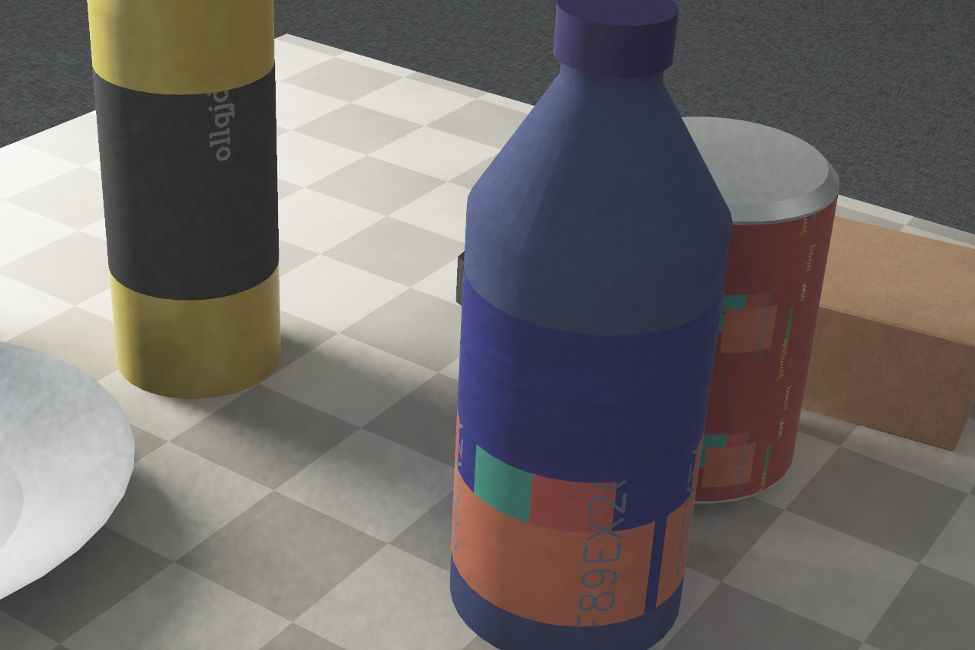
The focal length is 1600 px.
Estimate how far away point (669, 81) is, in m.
2.857
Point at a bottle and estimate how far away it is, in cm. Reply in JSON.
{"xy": [586, 348], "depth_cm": 40.1}
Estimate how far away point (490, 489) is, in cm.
43.6
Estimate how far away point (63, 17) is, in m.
2.998
